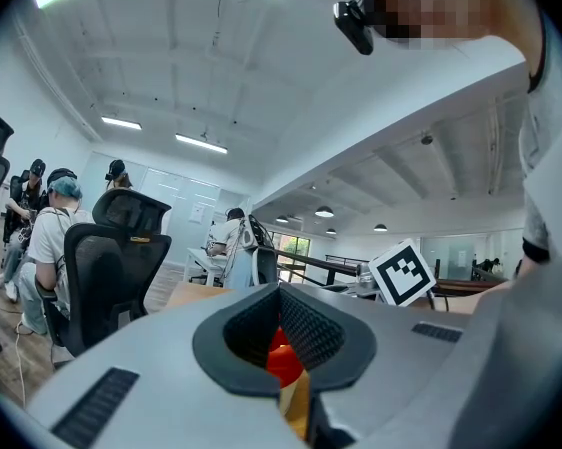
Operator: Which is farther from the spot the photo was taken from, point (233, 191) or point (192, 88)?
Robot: point (233, 191)
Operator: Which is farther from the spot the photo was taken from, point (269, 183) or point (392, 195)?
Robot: point (392, 195)
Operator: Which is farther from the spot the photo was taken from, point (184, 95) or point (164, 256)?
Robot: point (184, 95)
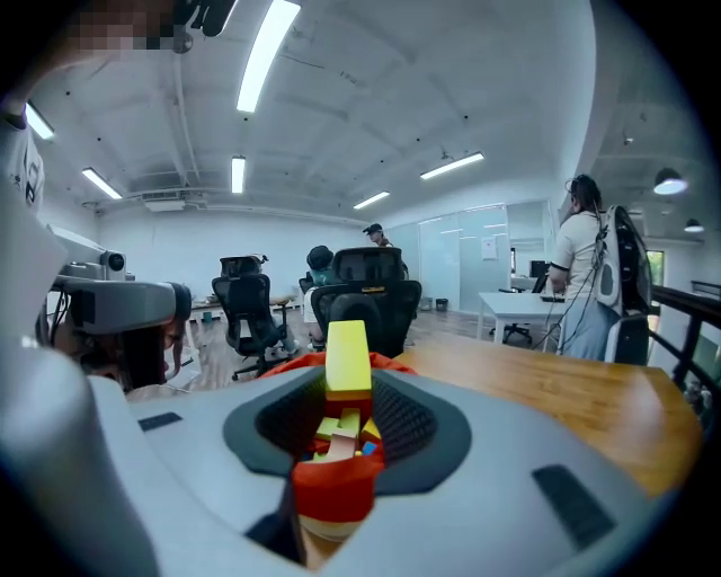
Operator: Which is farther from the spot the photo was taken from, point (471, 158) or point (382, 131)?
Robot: point (382, 131)
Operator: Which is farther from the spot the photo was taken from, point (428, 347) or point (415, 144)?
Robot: point (415, 144)
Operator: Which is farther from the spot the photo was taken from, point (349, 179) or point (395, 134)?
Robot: point (349, 179)
